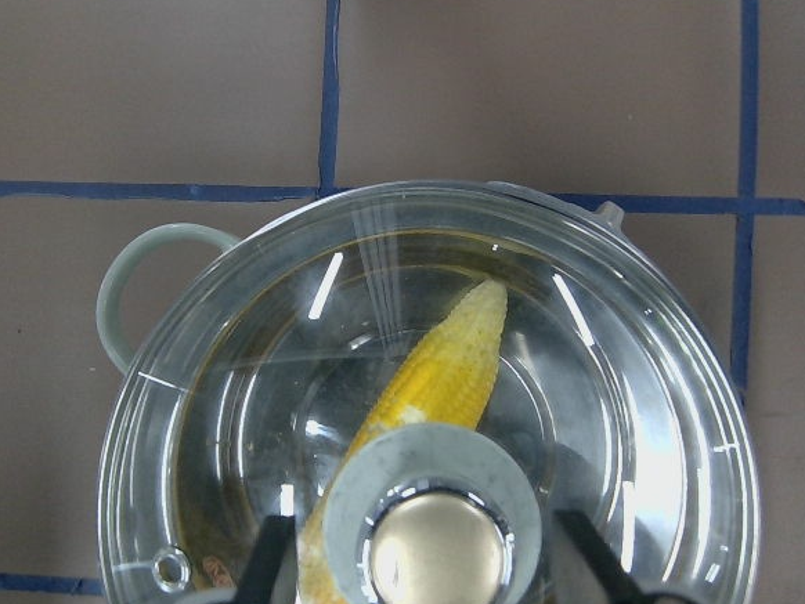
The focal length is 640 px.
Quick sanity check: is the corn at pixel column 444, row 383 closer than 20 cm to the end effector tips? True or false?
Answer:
true
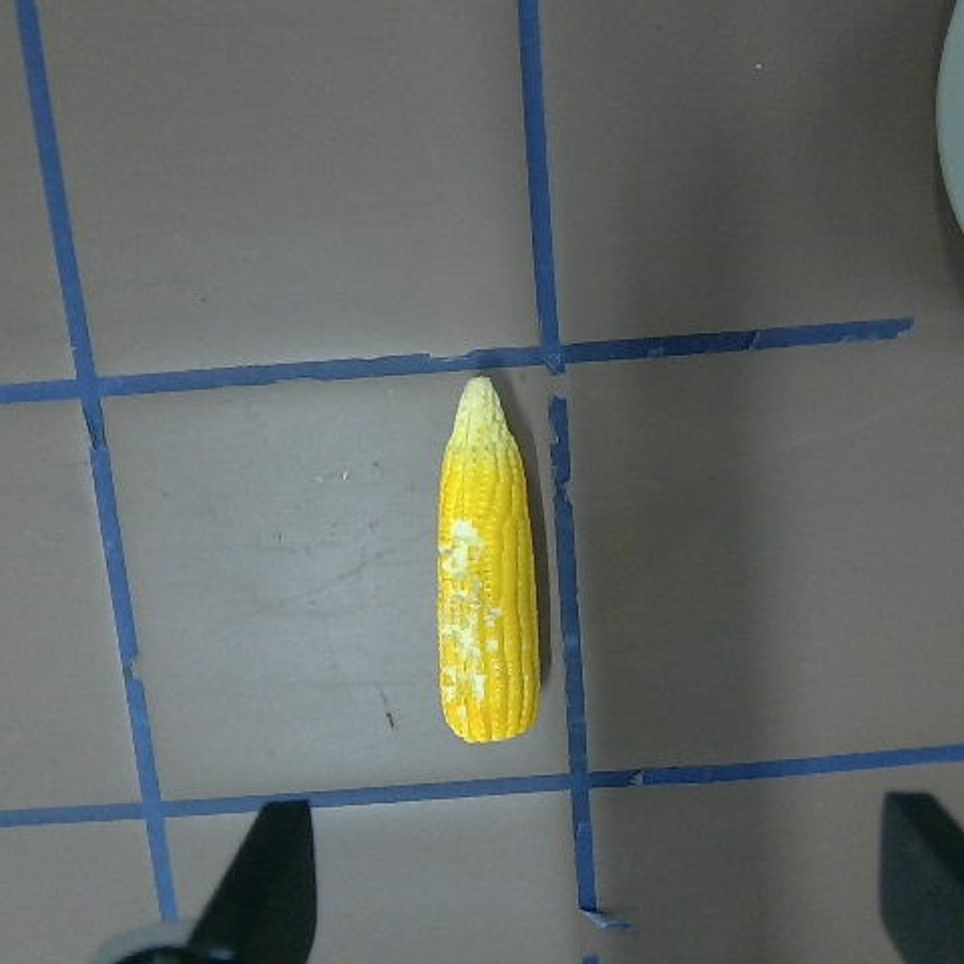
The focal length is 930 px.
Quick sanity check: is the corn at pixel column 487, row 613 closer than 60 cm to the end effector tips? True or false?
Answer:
true
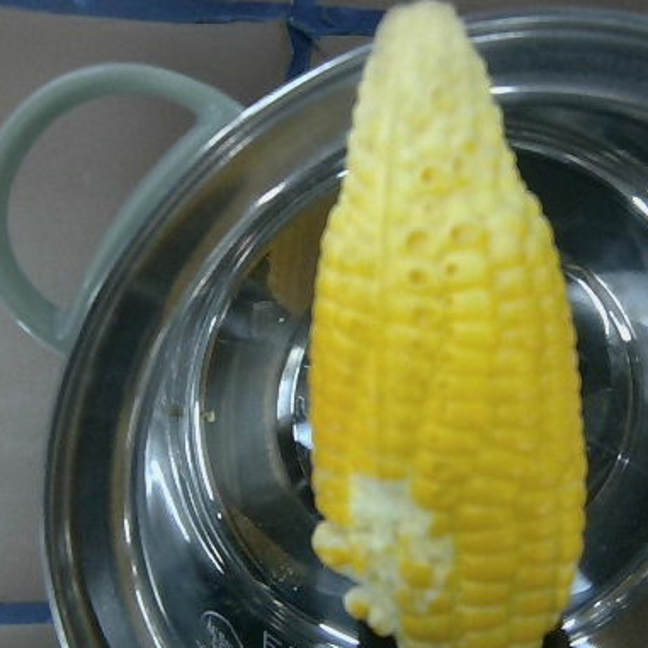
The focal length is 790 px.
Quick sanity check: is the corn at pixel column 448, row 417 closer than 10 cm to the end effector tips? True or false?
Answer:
true
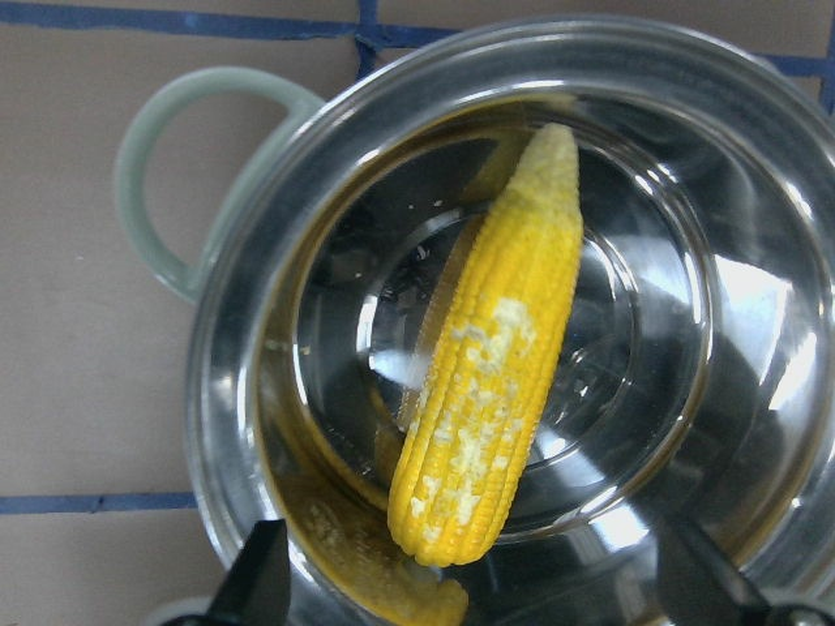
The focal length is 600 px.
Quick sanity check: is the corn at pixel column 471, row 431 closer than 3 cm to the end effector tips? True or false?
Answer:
false
